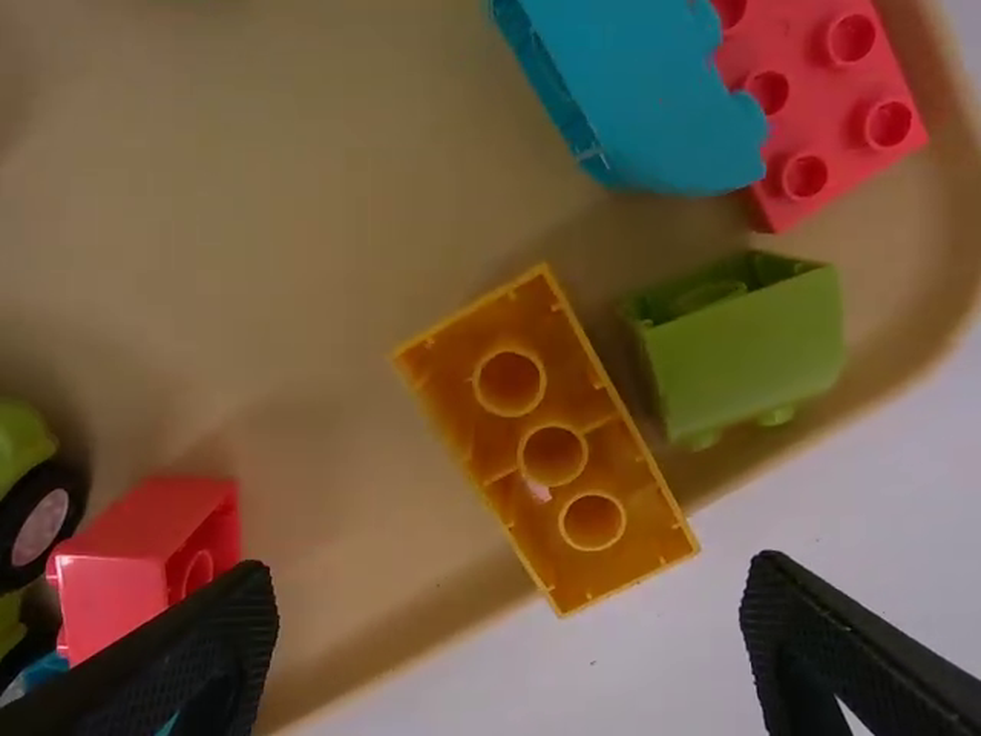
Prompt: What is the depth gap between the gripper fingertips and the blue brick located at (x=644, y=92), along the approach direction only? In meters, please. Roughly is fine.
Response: 0.03 meters

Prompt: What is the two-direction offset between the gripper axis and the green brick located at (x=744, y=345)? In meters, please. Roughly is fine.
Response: Right by 0.04 meters and up by 0.03 meters

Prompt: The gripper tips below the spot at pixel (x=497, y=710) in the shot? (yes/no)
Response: No

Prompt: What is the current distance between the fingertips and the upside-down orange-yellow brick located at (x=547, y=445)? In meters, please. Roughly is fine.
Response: 0.03 meters

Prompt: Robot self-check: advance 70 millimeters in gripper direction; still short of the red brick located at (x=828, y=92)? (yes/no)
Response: No

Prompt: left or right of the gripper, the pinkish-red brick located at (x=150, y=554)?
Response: Left

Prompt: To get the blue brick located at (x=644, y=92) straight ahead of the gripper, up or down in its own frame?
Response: Up

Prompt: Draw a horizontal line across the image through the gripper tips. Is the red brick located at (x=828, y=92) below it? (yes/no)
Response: No

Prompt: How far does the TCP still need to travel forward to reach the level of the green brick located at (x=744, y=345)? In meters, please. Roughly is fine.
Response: 0.02 meters

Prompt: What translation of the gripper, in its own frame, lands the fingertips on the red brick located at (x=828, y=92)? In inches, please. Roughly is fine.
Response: Right by 2 inches, up by 3 inches and forward by 2 inches

